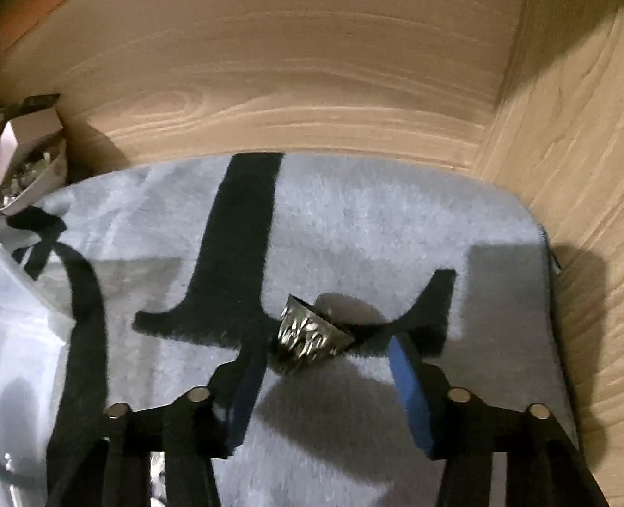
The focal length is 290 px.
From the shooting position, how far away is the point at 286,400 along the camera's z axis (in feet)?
0.368

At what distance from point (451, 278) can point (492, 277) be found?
0.082ft

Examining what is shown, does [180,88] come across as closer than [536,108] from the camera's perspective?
No

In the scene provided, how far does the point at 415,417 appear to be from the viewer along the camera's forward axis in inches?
2.84

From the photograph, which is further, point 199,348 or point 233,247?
point 233,247

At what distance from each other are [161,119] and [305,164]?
6.01 inches

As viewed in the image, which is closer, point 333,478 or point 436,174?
point 333,478

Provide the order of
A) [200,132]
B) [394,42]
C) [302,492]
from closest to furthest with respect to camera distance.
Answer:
[302,492] → [394,42] → [200,132]

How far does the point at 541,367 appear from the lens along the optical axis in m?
0.109

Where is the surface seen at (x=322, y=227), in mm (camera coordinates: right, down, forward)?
(6, -16, 169)

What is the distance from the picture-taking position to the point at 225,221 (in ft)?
0.568

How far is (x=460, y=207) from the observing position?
0.157 meters

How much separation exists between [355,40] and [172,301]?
0.705 ft

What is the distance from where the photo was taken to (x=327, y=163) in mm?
194

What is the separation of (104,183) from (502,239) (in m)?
0.313

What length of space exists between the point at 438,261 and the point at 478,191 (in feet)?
0.196

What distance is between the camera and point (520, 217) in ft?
0.461

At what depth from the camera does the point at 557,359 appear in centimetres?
10.9

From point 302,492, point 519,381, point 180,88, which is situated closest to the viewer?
point 302,492

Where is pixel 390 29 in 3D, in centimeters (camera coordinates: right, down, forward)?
(5.5, -16.7, 15.7)

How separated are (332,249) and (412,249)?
1.83 inches

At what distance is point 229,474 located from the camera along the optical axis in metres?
0.090

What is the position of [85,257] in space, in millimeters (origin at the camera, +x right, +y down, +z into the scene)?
(-163, 0, 158)
